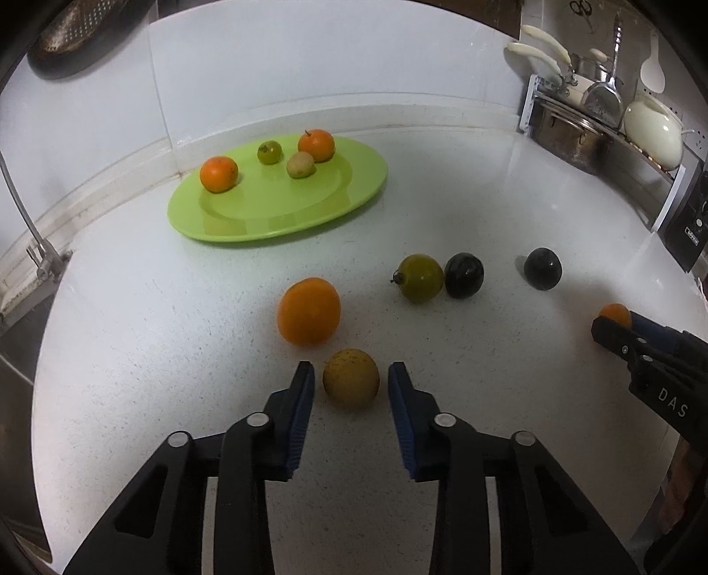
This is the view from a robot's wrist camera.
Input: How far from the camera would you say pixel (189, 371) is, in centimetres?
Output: 13
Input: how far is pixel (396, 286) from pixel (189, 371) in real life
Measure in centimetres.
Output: 14
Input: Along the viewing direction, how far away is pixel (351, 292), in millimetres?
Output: 165
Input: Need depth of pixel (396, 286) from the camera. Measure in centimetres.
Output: 17
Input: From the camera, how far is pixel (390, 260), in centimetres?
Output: 18
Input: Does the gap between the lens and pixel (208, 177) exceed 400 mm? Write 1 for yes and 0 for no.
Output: 0
